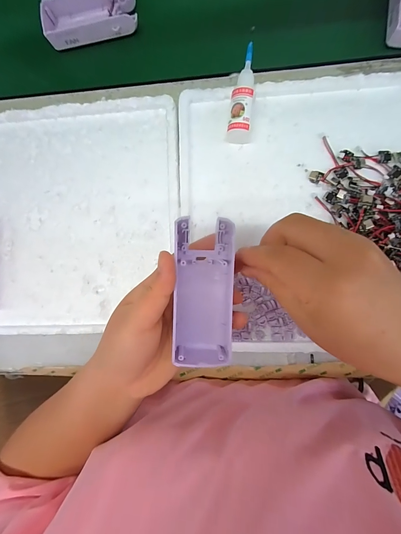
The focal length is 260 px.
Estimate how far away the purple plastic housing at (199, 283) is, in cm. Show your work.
Endpoints: (218, 218), (214, 366)
True size ≈ 11.4 cm
Apparent size = √((218 - 214)² + (366 - 218)²) = 148 px
Distance = focal length · true size / apparent size = 260 · 11.4 / 148 = 20.0 cm
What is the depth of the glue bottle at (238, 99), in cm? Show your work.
Endpoints: (249, 42), (241, 143)
True size ≈ 10.2 cm
Apparent size = √((249 - 241)² + (143 - 42)²) = 101 px
Distance = focal length · true size / apparent size = 260 · 10.2 / 101 = 26.3 cm
